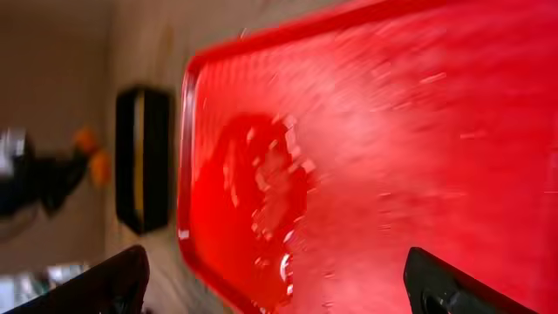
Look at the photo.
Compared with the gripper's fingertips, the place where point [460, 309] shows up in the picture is lower.
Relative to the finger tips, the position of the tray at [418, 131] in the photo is higher.
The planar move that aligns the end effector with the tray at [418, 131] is 92 millimetres to the right and 10 millimetres up.
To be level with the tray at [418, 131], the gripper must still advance 102 millimetres.
